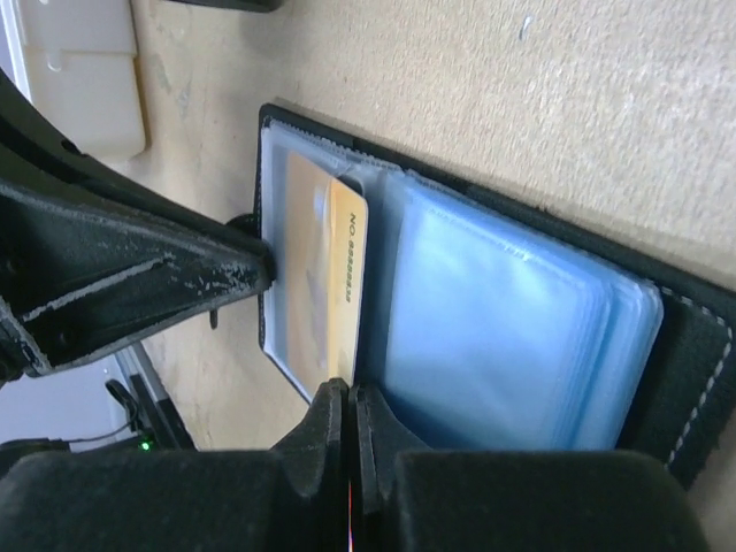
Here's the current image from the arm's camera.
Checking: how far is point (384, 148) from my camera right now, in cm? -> About 13.2 cm.
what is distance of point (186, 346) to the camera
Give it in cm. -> About 34.1 cm.
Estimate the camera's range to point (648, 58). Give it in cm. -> About 7.9 cm.
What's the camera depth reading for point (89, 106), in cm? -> About 29.3 cm.
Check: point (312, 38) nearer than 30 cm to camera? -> Yes.
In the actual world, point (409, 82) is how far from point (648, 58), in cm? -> About 5.7 cm.
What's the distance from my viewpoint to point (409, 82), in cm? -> About 12.2 cm.
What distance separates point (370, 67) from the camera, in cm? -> About 13.3 cm.
